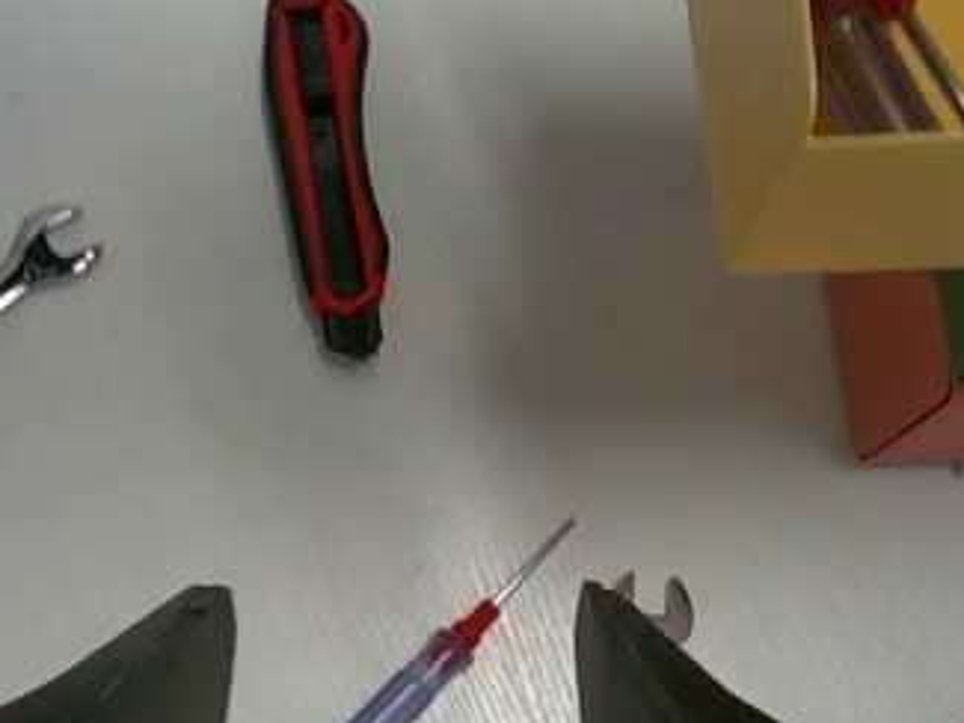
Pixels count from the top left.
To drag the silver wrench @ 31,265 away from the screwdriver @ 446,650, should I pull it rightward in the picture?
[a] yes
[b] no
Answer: b
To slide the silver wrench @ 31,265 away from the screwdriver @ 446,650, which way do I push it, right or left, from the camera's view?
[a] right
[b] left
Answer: b
